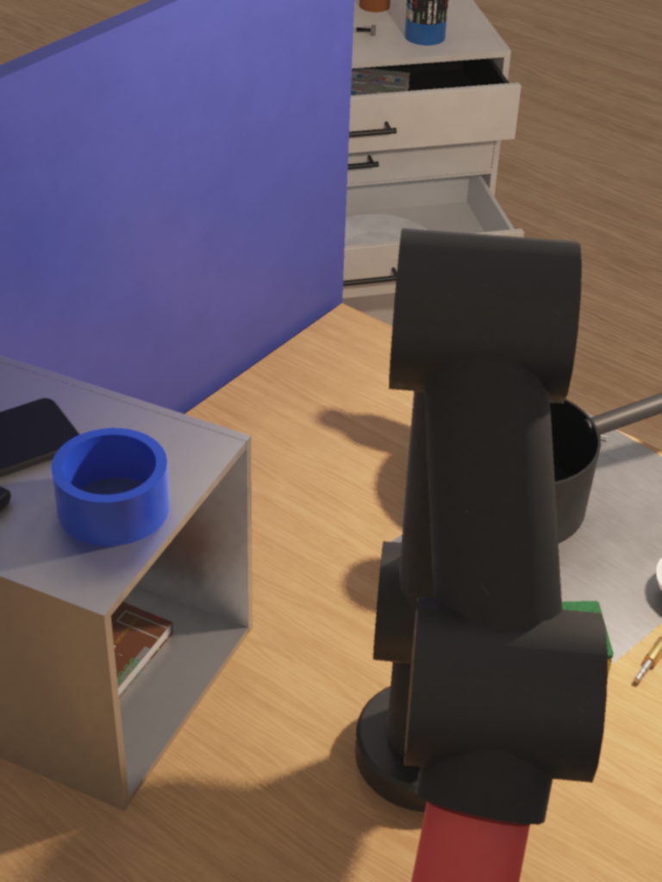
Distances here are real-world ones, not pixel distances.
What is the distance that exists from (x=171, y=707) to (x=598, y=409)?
1640 millimetres

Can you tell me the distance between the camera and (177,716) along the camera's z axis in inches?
52.59

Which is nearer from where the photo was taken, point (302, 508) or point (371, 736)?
point (371, 736)

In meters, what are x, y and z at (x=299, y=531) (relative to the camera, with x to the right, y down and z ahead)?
(-0.034, 0.098, 1.547)

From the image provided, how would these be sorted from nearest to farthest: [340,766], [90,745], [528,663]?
[528,663]
[90,745]
[340,766]

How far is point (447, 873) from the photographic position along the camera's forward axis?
0.808 m

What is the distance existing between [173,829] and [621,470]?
68.3cm

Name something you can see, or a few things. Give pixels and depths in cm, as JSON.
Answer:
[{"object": "plug", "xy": [650, 659], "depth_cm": 140.5}]

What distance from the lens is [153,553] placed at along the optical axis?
45.61 inches

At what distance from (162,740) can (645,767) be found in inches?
17.52

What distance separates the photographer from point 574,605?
55.73 inches

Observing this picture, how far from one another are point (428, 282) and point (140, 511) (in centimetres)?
40.7

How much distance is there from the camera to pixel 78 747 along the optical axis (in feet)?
4.047

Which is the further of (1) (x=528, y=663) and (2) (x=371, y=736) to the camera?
(2) (x=371, y=736)

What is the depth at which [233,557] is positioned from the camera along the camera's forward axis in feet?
4.502

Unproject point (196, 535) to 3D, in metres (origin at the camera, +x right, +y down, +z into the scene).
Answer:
(-0.130, 0.091, 1.377)

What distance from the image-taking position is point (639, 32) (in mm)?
4199

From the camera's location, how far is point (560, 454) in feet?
5.326
